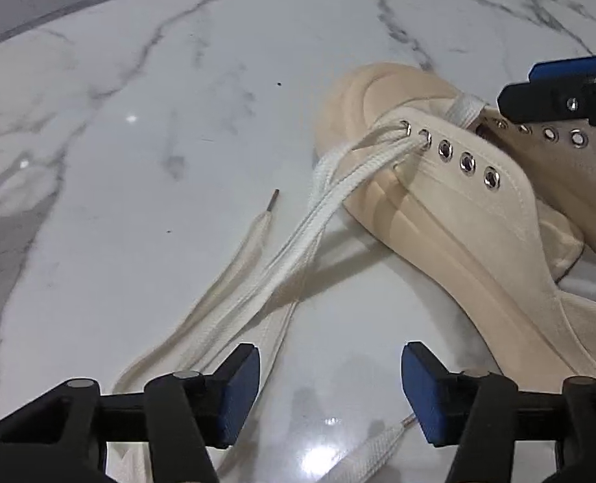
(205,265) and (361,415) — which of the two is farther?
(205,265)

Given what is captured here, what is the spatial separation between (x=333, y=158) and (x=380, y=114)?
4.4 cm

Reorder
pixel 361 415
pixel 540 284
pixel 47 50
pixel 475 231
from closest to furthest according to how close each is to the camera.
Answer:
pixel 540 284 → pixel 475 231 → pixel 361 415 → pixel 47 50

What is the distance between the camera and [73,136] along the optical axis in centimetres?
31.9

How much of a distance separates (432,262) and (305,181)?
0.10 meters

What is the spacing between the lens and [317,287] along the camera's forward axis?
9.97 inches

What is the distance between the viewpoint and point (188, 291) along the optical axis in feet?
0.82

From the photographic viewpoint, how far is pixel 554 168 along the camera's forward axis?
0.717ft

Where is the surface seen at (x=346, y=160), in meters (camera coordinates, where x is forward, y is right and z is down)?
(0.219, 0.022, -0.037)

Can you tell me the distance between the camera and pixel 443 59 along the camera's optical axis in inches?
14.94

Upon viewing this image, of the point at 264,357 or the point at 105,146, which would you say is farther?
the point at 105,146

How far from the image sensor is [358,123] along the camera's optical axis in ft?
0.81

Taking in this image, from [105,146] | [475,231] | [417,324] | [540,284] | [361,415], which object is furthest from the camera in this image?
[105,146]

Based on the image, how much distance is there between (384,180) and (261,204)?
0.08 metres

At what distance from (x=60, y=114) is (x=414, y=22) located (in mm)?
322

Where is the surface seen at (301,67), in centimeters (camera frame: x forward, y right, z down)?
(36.5, 0.2, -13.7)

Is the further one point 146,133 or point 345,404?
point 146,133

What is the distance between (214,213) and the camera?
28.1 cm

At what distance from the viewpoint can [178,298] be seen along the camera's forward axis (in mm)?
249

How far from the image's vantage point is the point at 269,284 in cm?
23.9

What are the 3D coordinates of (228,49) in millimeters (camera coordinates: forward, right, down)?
(380, -60, -160)

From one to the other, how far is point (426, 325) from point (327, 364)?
5.6cm

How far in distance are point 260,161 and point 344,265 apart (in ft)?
0.30
